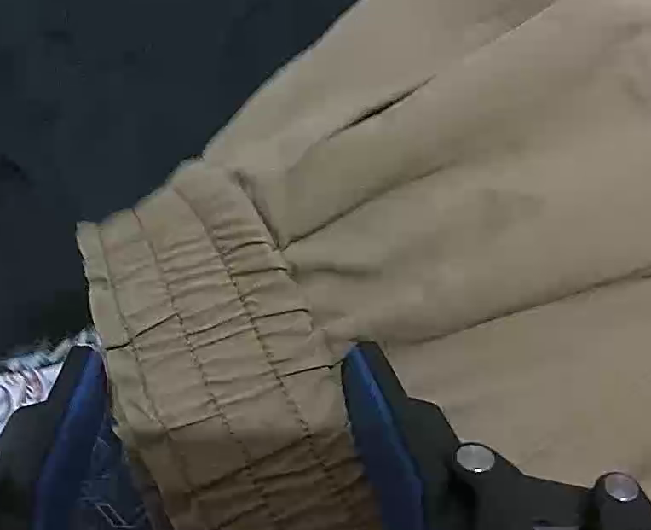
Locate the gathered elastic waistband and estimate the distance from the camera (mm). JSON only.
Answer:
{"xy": [219, 359], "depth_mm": 116}

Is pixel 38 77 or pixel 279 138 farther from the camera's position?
pixel 38 77

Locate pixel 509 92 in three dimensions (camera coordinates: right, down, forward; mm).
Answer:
(56, -49, 143)

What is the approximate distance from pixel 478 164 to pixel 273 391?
80 millimetres

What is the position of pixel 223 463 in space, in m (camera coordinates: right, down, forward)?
(-0.019, 0.041, 0.101)

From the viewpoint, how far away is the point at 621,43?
0.460 ft

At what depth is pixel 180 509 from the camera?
0.324 ft

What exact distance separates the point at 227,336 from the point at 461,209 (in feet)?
0.216

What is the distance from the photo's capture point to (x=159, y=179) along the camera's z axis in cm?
20.7

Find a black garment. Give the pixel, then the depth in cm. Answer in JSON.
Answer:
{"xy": [100, 103], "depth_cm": 22.2}

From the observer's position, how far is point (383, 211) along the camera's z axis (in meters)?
0.137

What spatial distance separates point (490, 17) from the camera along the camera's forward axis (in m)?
0.166

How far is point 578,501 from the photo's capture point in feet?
0.244

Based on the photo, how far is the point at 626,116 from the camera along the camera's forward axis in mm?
134

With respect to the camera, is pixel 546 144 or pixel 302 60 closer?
pixel 546 144

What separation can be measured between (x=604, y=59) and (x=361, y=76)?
8.4 centimetres

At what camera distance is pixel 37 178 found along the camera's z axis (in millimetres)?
199

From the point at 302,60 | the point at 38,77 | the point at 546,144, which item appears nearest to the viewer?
the point at 546,144

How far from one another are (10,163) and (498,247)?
0.663ft

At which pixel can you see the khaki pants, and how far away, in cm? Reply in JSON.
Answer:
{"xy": [517, 206], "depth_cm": 12.7}
